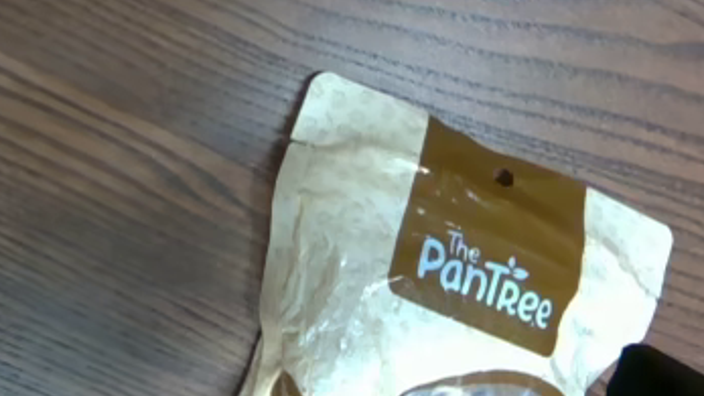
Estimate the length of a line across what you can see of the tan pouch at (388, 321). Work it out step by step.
Actual span ≈ 12.5 cm
Opposite edges: (263, 288), (597, 376)
Span in the image = sqrt((597 - 263)^2 + (376 - 288)^2) = 345 px
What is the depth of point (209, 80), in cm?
23.2
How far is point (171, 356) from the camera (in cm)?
24.0
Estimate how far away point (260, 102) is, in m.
0.235
